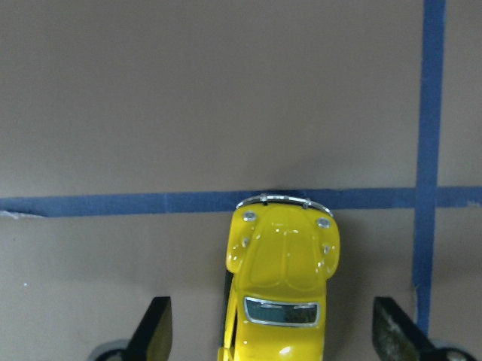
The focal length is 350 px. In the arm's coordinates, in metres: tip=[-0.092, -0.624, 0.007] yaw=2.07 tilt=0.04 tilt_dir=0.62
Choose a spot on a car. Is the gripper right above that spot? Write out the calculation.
Car: at (282, 282)
Where the gripper would land: (270, 306)
Offset right in the picture ~ 0.003 m
Offset up in the picture ~ 0.024 m
Picture right, in the arm's axes = (cos(yaw), sin(yaw)) = (cos(2.07), sin(2.07)) = (-0.479, 0.878)
Picture up, in the arm's axes = (-sin(yaw), cos(yaw)) = (-0.878, -0.479)
Move = offset right * picture right + offset up * picture up = 0.003 * (-0.479, 0.878) + 0.024 * (-0.878, -0.479) = (-0.023, -0.009) m
New position = tip + move = (-0.092, -0.624) + (-0.023, -0.009) = (-0.115, -0.633) m
Distance to move = sqrt((-0.023)**2 + (-0.009)**2) = 0.025 m
Lined up (within 0.02 m)? 0.025 >= 0.02, so no
